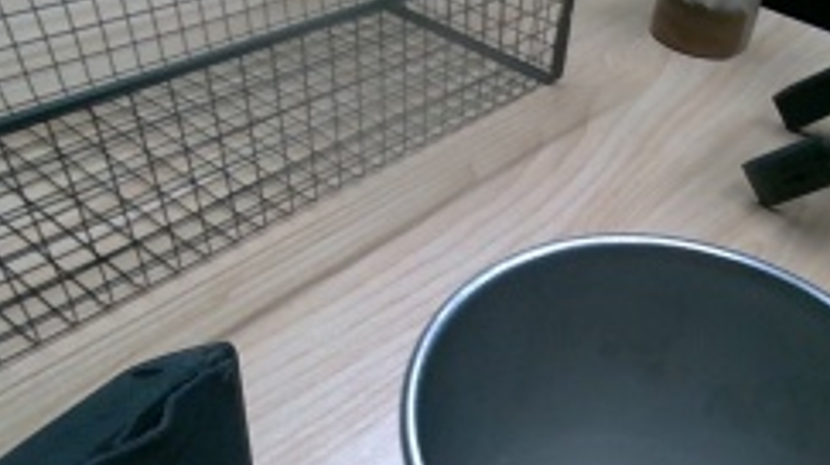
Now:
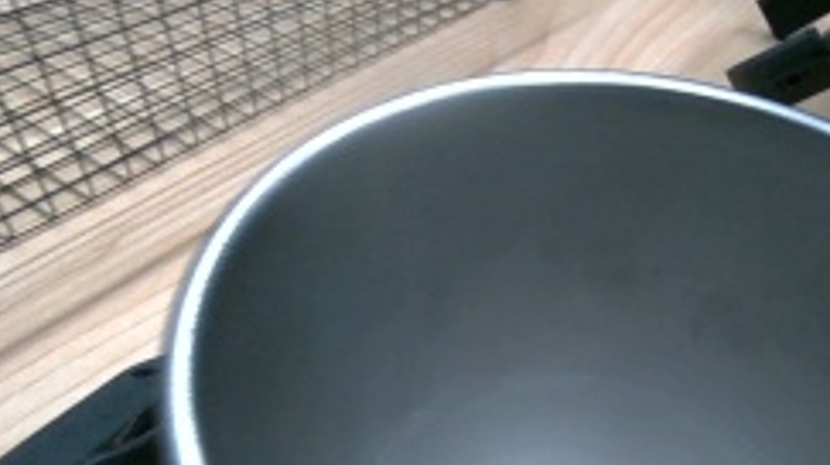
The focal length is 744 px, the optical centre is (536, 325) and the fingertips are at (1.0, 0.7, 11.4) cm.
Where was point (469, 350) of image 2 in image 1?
[540, 410]
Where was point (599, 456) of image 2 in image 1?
out of view
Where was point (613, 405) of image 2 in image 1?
[639, 454]
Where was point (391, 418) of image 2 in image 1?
[484, 457]
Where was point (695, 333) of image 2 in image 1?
[707, 411]
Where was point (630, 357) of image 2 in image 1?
[653, 420]
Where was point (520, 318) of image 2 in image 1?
[577, 389]
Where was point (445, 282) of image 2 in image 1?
[529, 364]
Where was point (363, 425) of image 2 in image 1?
[468, 461]
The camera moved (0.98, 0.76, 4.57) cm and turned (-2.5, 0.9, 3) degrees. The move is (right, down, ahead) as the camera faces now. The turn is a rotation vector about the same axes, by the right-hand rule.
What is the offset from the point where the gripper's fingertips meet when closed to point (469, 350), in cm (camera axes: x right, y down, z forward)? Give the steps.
Same point in image 1: (540, 410)
Lens distortion: small
Without the rotation = (540, 410) rotated by (2.5, -0.9, -3) degrees = (532, 377)
Shift in x = 532 - 469 = 63 px
Pixels from centre = 532 - 536 = -4 px
Depth = (focal length · move right - pixels from centre · move ahead) / shift = (744 · 0.98 - (-4) · 4.57) / 63 = (729.12 - (-18.28)) / 63 = 747.4 / 63 = 11.9 cm
Right of the camera = (x - centre x) · depth / focal length = (469 - 536) · 11.9 / 744 = -1.1 cm
Down from the camera = (y - centre y) · depth / focal length = (350 - 325) · 11.9 / 744 = 0.4 cm
Offset = (right, down, depth) - fingertips = (-1.1, 0.4, 11.9) - (1.0, 0.7, 11.4) = (-2.1, -0.3, 0.5) cm
Would the fingertips close on that exact spot? maybe
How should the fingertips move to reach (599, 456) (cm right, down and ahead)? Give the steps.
Same point in image 1: out of view, so can't triangulate
Depth by eye ≈ 12.9 cm
Right of the camera = (x - centre x) · depth / focal length = (599 - 536) · 12.9 / 744 = 1.1 cm
Down from the camera = (y - centre y) · depth / focal length = (456 - 325) · 12.9 / 744 = 2.3 cm
Offset = (right, down, depth) - fingertips = (1.1, 2.3, 12.9) - (1.0, 0.7, 11.4) = (0.1, 1.6, 1.5) cm
Would the fingertips close on that exact spot? no
